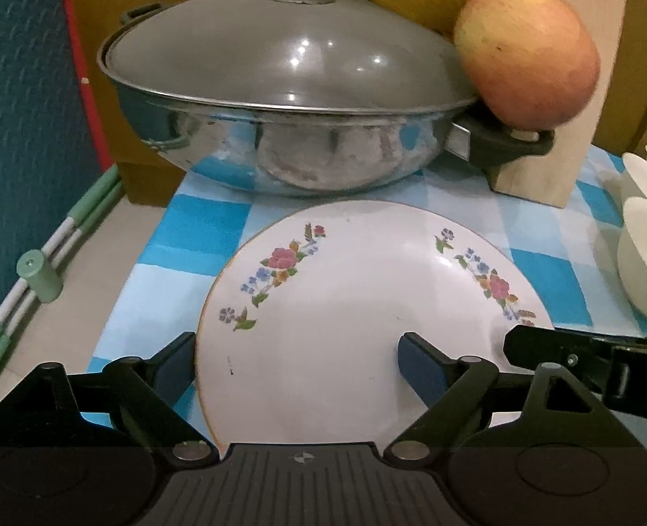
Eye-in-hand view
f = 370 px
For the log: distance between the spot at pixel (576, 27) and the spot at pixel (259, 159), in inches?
6.7 inches
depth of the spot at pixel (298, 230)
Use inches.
7.0 inches
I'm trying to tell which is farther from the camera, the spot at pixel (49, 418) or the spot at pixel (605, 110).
the spot at pixel (605, 110)
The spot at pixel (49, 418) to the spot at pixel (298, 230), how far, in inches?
5.4 inches
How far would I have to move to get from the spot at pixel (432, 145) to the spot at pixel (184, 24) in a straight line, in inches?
7.3 inches
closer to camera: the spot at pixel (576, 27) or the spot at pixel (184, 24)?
the spot at pixel (576, 27)
